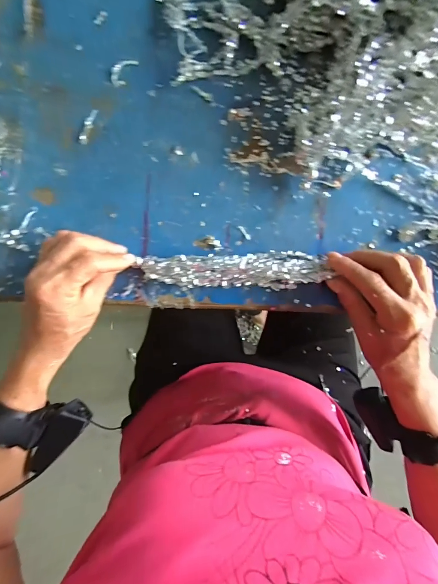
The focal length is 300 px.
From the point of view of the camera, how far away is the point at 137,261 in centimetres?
29.6

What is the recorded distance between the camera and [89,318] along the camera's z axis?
280mm

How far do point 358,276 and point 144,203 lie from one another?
0.22 metres

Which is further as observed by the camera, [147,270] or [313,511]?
[147,270]

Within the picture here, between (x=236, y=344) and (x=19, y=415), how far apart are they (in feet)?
1.10

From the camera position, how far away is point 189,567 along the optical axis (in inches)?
6.40

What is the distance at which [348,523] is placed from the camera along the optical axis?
7.86 inches

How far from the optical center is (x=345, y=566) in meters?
0.17

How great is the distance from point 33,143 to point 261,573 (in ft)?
1.31

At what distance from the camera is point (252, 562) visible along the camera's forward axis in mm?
170

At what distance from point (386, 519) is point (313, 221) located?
24.8 centimetres

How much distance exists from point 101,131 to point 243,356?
388 mm

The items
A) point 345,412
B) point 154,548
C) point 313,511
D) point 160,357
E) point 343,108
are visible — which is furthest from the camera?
point 160,357

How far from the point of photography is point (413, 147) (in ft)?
0.97

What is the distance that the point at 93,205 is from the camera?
1.015 ft

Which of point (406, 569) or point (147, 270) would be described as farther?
point (147, 270)

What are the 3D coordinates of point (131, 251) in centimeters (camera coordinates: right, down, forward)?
(-8.9, -4.1, 30.5)

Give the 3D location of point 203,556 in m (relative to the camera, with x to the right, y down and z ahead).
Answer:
(-0.008, 0.147, 0.167)

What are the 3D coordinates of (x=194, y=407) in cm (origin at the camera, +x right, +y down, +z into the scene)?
(-3.0, 13.9, 36.2)

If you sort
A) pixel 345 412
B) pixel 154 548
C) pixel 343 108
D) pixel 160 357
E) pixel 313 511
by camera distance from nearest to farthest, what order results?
1. pixel 154 548
2. pixel 313 511
3. pixel 343 108
4. pixel 345 412
5. pixel 160 357

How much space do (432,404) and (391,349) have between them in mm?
76

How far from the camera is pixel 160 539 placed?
17.4 centimetres

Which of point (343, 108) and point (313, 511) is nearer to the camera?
point (313, 511)
